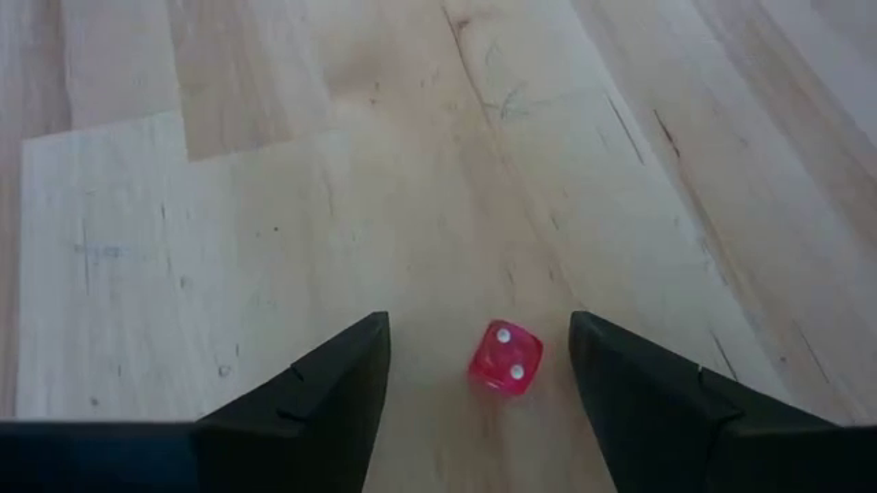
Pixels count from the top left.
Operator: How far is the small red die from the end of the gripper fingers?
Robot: 1.2 centimetres
